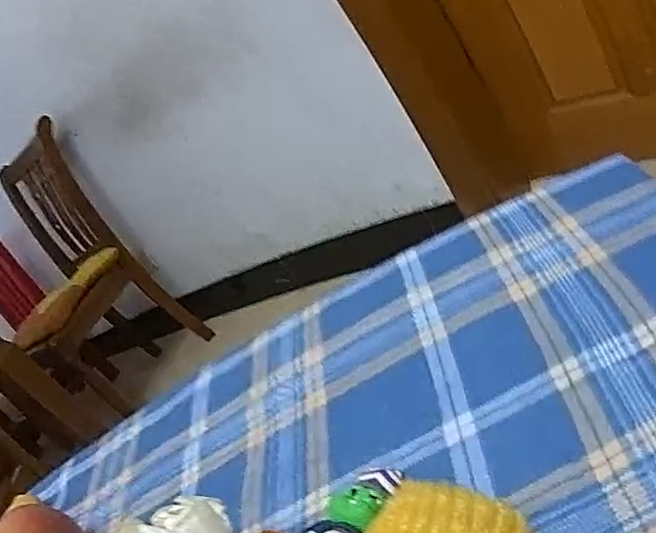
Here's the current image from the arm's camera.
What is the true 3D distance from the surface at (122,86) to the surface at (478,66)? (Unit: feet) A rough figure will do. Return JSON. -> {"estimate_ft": 3}
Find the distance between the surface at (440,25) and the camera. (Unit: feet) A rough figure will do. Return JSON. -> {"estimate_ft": 4}
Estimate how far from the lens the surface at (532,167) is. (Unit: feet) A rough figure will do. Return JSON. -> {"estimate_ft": 5}
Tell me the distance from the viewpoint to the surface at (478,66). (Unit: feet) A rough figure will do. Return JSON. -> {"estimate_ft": 5}
